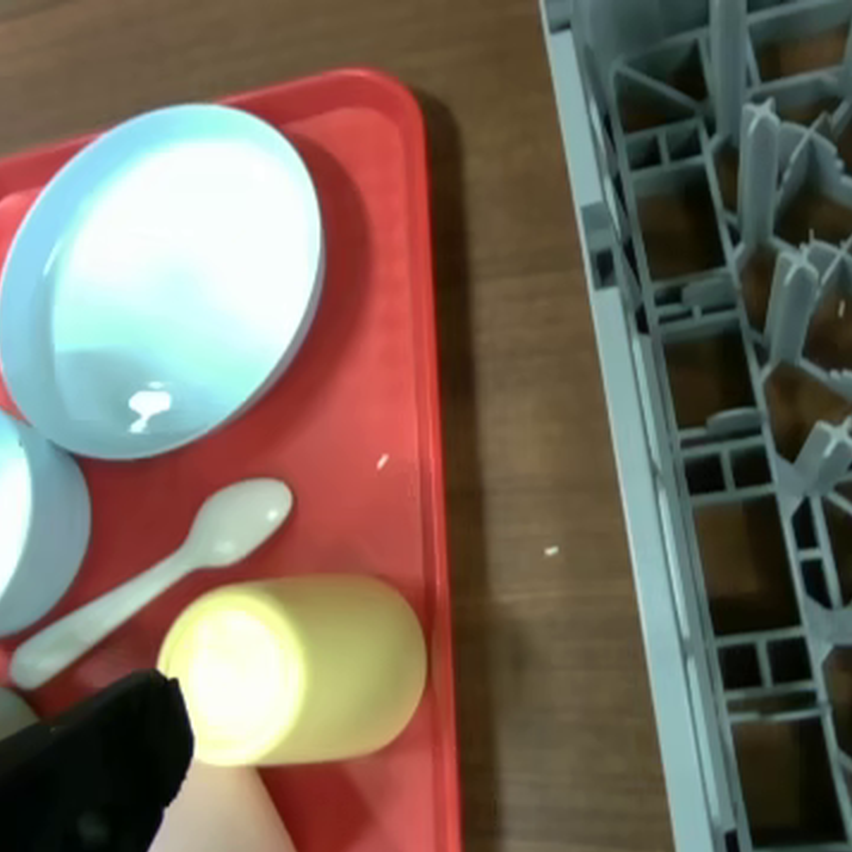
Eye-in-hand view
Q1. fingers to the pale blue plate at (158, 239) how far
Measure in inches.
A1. 15.3 in.

